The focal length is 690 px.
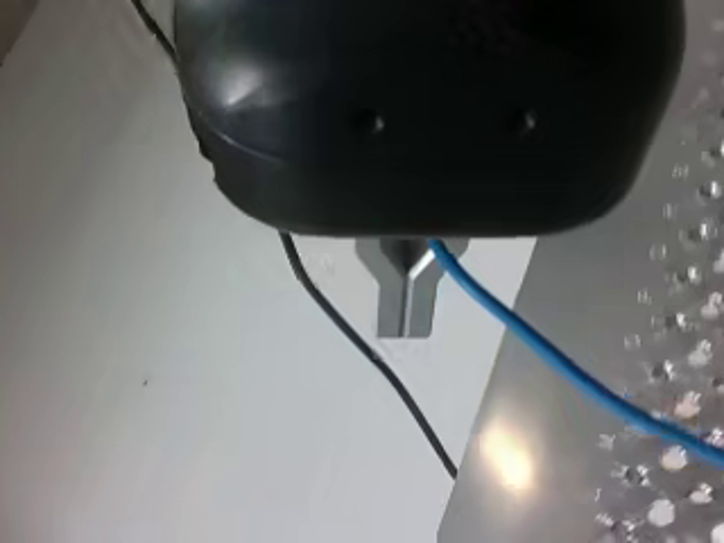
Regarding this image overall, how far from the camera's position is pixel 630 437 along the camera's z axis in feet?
0.81

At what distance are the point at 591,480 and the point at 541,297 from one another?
0.08 metres

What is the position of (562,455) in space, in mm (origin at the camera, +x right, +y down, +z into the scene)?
(74, 68, 255)

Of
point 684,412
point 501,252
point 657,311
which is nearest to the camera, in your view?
point 684,412

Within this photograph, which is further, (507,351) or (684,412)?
(507,351)

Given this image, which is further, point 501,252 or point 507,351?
point 501,252

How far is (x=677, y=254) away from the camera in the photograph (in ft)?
0.90

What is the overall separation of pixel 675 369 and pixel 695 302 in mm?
28

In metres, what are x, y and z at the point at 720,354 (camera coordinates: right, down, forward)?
(0.129, 0.030, 0.249)

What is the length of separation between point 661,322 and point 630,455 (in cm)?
5.3

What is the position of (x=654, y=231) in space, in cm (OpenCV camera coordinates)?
(11.8, -1.6, 28.2)

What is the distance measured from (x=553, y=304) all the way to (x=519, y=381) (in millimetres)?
36

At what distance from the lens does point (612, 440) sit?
0.25 m

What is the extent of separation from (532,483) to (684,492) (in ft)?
0.17

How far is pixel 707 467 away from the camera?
233mm

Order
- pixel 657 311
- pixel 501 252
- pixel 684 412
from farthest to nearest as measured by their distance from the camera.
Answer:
pixel 501 252, pixel 657 311, pixel 684 412

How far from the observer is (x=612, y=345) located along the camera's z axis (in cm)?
26.7

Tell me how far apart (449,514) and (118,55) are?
1.751ft

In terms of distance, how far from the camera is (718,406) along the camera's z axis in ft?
0.79

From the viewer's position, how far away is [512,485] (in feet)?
0.84

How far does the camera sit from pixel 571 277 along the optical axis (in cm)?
28.8

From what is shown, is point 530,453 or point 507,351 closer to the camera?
point 530,453

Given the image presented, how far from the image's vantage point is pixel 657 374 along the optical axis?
255mm
